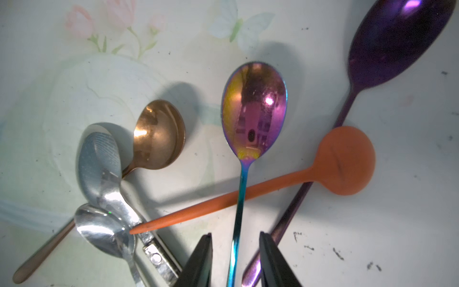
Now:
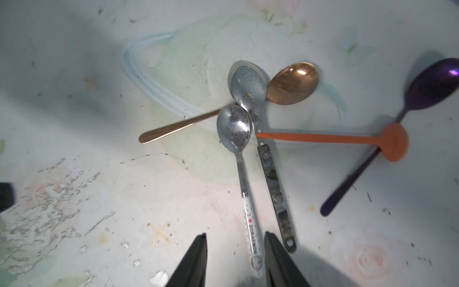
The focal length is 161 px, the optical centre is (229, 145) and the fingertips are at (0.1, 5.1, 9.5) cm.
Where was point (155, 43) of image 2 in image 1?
out of view
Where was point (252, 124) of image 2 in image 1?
[120, 220]
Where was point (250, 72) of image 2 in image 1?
[100, 139]
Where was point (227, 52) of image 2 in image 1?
[69, 122]
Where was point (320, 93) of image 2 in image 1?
[209, 124]
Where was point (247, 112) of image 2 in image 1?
[108, 207]
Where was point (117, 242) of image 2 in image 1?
out of view
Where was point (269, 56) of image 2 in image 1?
[122, 102]
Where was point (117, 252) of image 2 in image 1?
out of view
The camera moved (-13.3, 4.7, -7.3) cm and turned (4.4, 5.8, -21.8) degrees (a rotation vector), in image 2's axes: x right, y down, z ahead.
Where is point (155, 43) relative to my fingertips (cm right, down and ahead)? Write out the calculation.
In image 1: out of view, so can't triangulate
Estimated depth ≈ 20.1 cm
Right of the camera ≈ -9.3 cm
Down from the camera ≈ -11.9 cm
From the fingertips = (right, down, depth) − fingertips = (-9.3, -11.9, 20.1) − (0.1, 5.1, 9.5) = (-9.4, -17.0, 10.6) cm
Is that point where the fingertips would close? no
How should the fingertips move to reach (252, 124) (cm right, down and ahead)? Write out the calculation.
In image 1: (120, 220)
Lens distortion: small
Without the rotation = (120, 220) rotated by (-4.4, -5.8, 21.8) degrees = (65, 187)
Shift in x = 65 − 252 = -187 px
Pixels from centre = 65 − 229 = -164 px
Depth = (focal length × move right − pixels from centre × move ahead) ÷ shift = (161 × (-13.3) − (-164) × (-7.3)) ÷ (-187) = (-2141.3 − 1197.2) ÷ (-187) = -3338.5 ÷ (-187) = 17.9 cm
Right of the camera = (x − centre x) × depth ÷ focal length = (252 − 229) × 17.9 ÷ 161 = 2.6 cm
Down from the camera = (y − centre y) × depth ÷ focal length = (124 − 145) × 17.9 ÷ 161 = -2.3 cm
From the fingertips = (right, down, depth) − fingertips = (2.6, -2.3, 17.9) − (0.1, 5.1, 9.5) = (2.5, -7.4, 8.4) cm
Is that point where the fingertips would close? no
